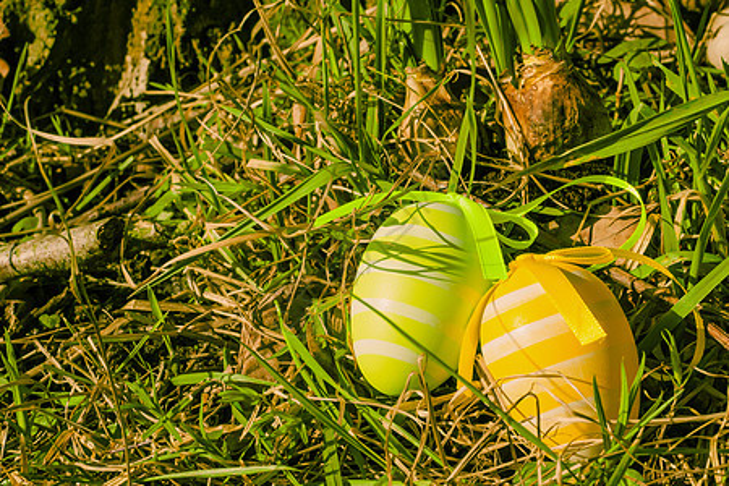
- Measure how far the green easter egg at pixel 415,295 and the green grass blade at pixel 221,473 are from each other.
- About 7.9 cm
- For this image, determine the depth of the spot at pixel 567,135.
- About 31.6 cm
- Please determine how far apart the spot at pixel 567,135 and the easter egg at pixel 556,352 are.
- About 8.2 cm
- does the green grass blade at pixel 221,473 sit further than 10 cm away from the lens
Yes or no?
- Yes
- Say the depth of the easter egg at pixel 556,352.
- About 26.9 cm
